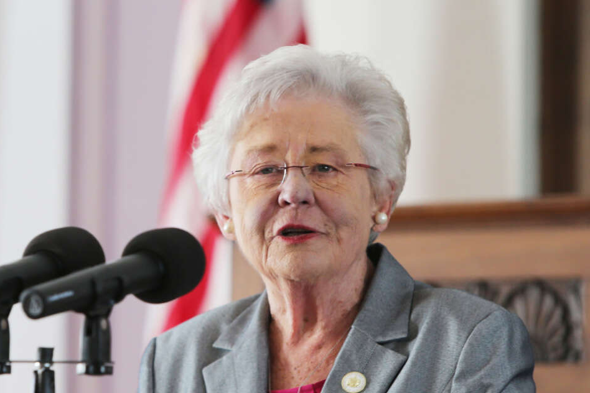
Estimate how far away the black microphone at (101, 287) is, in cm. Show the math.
Edges: (31, 318), (195, 238)
Actual size across the line of sight ≈ 17.4 cm
Size in pixels = √((195 - 31)² + (318 - 238)²) = 182 px
Focal length ≈ 5100 px
Distance from the camera = focal length · actual size / size in pixels = 5100 · 17.4 / 182 = 487.6 cm
